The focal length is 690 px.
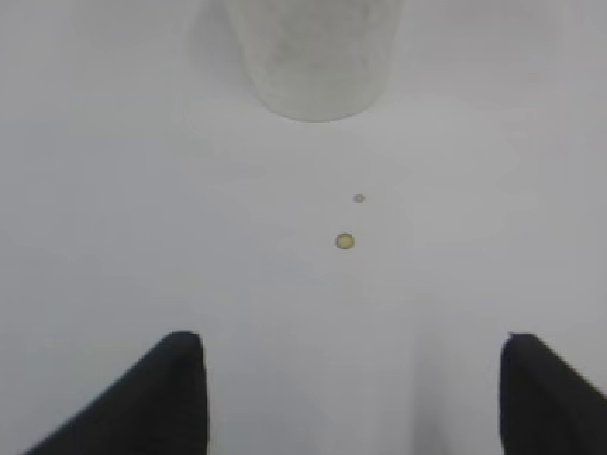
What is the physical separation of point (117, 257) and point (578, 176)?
15.0 cm

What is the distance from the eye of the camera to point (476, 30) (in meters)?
0.270

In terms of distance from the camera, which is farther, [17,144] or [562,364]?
[17,144]

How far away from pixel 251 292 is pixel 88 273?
51 millimetres

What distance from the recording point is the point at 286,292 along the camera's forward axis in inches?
8.14

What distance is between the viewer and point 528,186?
22.2 cm

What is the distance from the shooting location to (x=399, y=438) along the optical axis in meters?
0.178

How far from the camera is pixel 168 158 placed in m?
0.242

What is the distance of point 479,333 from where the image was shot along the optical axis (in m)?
0.193

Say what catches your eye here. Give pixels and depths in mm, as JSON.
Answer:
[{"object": "paper cup", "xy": [309, 2], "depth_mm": 203}]

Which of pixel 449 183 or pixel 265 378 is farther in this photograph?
pixel 449 183

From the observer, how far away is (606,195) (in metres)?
0.217

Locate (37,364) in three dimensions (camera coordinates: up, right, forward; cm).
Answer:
(-3.8, -7.4, 20.0)

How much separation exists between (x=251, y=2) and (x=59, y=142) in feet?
0.295

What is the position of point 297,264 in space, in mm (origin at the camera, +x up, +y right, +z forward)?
(-11, -2, 212)

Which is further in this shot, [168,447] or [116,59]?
[116,59]

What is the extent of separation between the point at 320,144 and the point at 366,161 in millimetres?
18

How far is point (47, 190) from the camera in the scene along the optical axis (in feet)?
0.781
